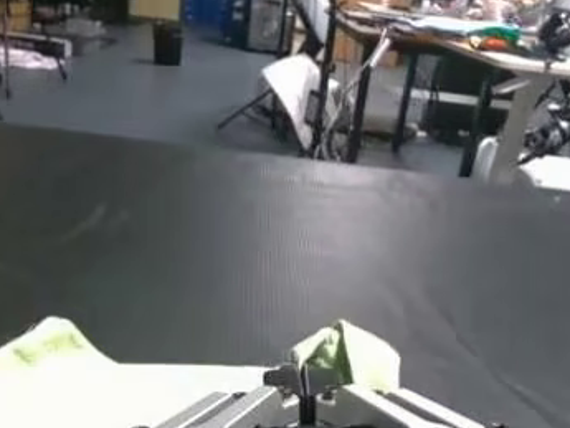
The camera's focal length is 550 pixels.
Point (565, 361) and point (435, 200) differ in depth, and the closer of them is point (565, 361).
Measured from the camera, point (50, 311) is twenty-six centimetres away.
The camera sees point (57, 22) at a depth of five hundred forty-six centimetres.
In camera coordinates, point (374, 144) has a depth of three hundred forty-one centimetres.
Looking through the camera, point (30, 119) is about three hundred eight centimetres away.
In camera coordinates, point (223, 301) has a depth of twenty-eight centimetres.
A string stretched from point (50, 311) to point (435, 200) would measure thirty-one centimetres.
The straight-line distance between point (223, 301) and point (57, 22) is five hundred ninety-seven centimetres.
